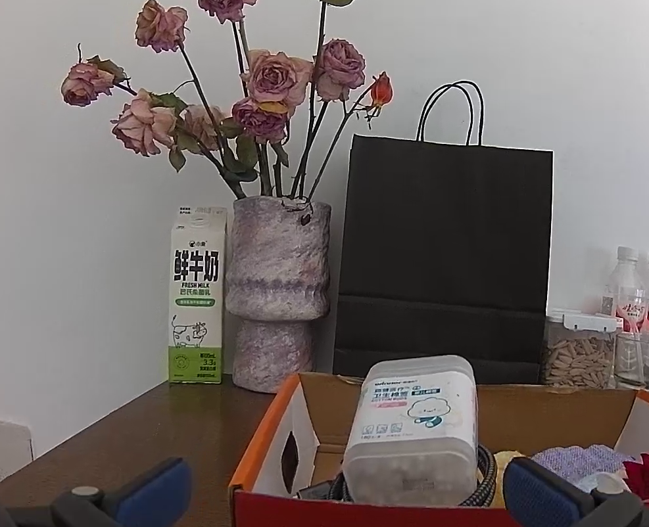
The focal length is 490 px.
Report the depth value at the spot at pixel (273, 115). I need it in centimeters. It's roughly 51 cm from the lens.
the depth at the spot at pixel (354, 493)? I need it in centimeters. The depth is 22 cm.
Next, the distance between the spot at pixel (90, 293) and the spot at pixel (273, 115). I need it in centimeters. 44 cm or so.
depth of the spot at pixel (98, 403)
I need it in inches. Around 29 in.
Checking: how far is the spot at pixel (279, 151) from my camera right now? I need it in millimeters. Close to 556 mm.
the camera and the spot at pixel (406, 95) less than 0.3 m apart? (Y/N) N.
